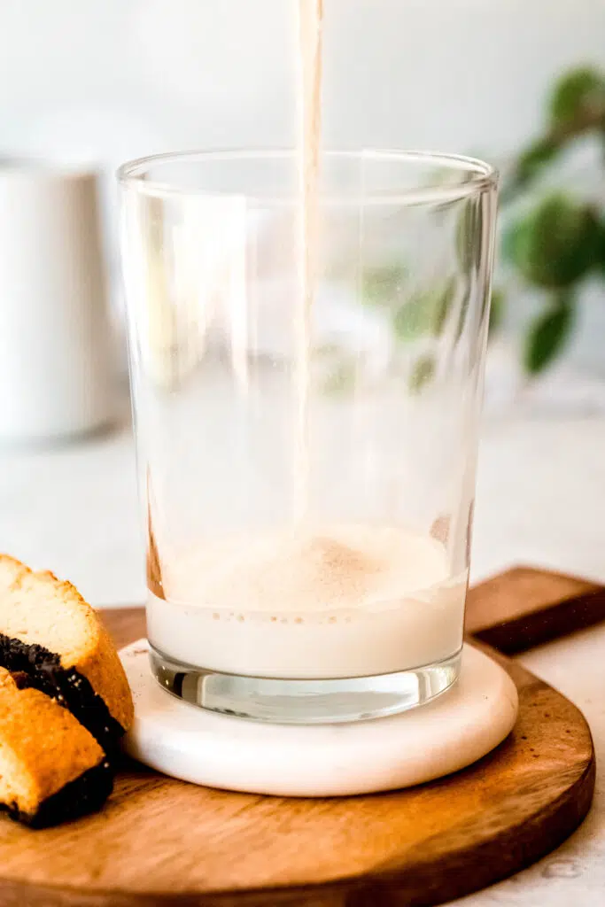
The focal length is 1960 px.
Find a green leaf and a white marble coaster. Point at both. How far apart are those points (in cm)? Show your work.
Green leaf: pixel (549, 335), depth ~ 87.9 cm
White marble coaster: pixel (321, 746), depth ~ 44.0 cm
Gap in the image plane ~ 15.9 cm
Depth gap = 87.9 - 44.0 = 43.9 cm
Straight-line distance = sqrt(gap in the image plane**2 + depth gap**2) = sqrt(15.9**2 + 43.9**2) = 46.7 cm
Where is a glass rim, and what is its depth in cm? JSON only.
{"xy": [407, 197], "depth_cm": 43.5}
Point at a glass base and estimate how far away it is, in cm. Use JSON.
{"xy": [305, 692], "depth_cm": 44.8}
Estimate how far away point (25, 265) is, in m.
0.81
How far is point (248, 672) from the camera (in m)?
0.45
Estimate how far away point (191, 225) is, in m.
0.44
